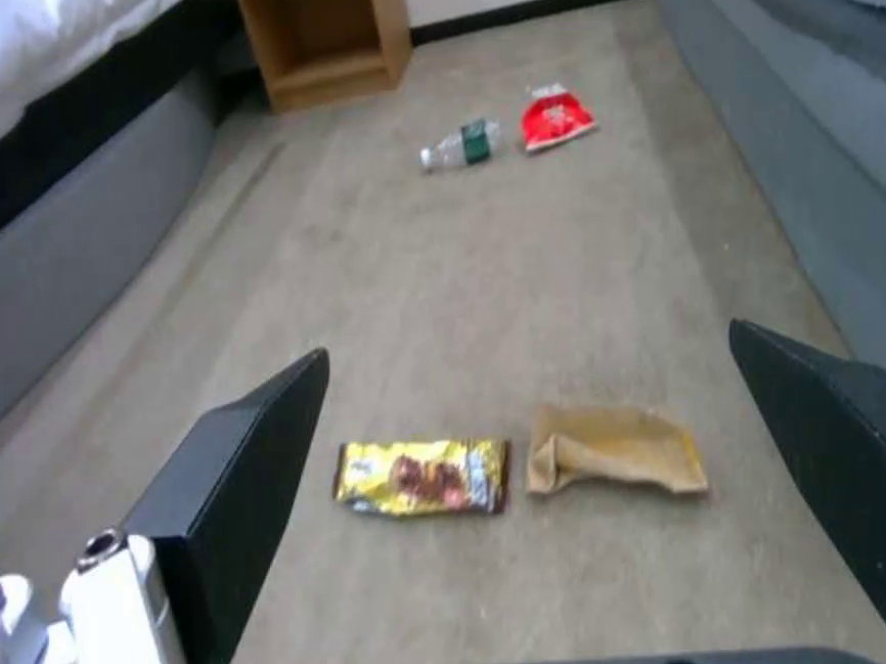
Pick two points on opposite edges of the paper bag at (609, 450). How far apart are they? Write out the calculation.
Actual size ≈ 16.6 cm
Edges: (529, 450), (696, 450)
Size in the image = 696 − 529 = 167 px
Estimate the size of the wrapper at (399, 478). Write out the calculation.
Actual size ≈ 19.8 cm
Edges: (336, 481), (506, 475)
Size in the image = √((506 − 336)² + (481 − 475)²) = 170 px
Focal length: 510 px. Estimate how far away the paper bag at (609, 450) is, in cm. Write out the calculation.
Depth = focal length × actual size / size in the image = 510 × 16.6 / 167 = 50.7 cm
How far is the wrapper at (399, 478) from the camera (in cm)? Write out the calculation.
Depth = focal length × actual size / size in the image = 510 × 19.8 / 170 = 59.4 cm
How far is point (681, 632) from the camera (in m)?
0.430
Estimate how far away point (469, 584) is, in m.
0.492
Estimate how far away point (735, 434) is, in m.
0.544
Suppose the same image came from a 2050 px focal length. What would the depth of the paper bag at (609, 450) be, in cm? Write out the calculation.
Depth = focal length × actual size / size in the image = 2050 × 16.6 / 167 = 203.8 cm
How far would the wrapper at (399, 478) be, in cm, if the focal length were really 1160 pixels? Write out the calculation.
Depth = focal length × actual size / size in the image = 1160 × 19.8 / 170 = 135.1 cm
